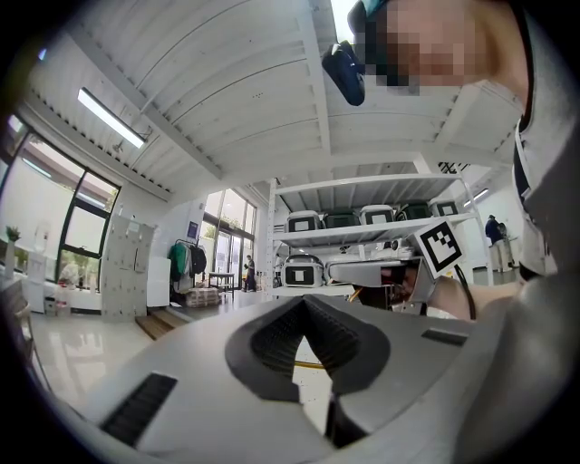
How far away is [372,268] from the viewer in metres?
0.173

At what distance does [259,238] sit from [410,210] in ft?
14.152

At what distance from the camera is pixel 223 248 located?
13.300 ft

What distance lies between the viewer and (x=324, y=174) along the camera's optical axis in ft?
11.868

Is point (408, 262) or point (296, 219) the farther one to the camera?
point (296, 219)

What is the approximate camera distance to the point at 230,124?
138.0 centimetres

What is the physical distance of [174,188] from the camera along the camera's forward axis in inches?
93.11

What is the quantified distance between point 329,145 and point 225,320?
1.989 m

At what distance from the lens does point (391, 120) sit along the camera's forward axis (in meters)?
1.279

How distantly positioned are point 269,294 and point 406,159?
246.6 cm

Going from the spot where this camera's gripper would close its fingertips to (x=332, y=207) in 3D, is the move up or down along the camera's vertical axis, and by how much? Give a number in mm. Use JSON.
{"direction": "up", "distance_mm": 319}

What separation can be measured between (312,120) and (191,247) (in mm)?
3335

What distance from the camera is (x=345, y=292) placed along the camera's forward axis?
810 millimetres

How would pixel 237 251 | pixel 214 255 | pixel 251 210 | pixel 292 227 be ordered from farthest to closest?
pixel 251 210 → pixel 237 251 → pixel 214 255 → pixel 292 227

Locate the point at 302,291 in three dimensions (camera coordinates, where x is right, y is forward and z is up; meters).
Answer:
(0.045, 0.909, -0.424)

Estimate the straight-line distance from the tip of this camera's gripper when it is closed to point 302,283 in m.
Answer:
0.915

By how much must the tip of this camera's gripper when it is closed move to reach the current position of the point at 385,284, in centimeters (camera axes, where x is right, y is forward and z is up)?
(12.1, 5.9, -2.3)

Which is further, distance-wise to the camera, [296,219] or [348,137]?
[348,137]

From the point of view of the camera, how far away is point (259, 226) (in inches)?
189.24

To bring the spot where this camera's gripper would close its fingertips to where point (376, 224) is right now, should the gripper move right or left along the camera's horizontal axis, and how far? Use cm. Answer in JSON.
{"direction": "right", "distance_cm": 59.5}

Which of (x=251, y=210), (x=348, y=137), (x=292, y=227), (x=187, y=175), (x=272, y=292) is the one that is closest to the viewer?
(x=272, y=292)

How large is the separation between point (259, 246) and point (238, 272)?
1.088 meters

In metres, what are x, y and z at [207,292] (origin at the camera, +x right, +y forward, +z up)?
(-1.719, 2.254, -1.194)

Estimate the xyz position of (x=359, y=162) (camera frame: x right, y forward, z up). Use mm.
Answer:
(906, 1737, 976)

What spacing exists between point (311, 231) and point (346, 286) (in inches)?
18.17

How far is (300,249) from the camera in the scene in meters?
1.486

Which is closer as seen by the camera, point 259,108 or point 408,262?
point 408,262
